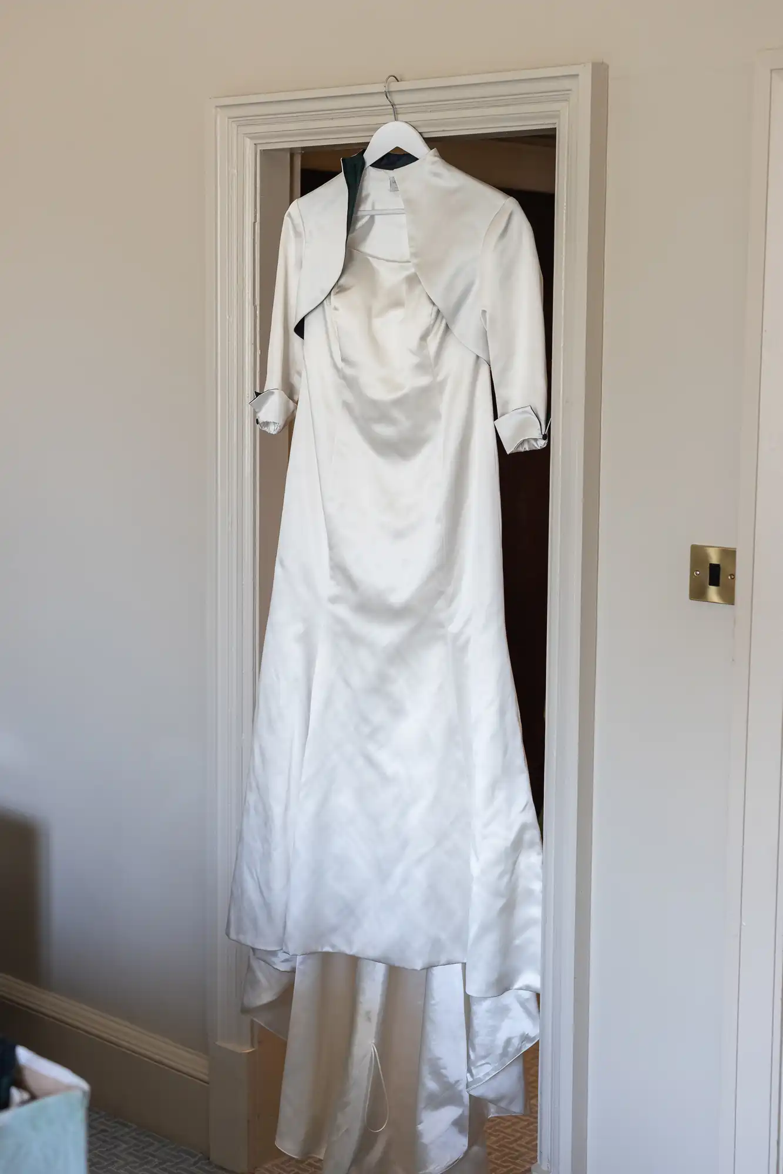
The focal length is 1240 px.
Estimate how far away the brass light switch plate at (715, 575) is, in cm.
192.3
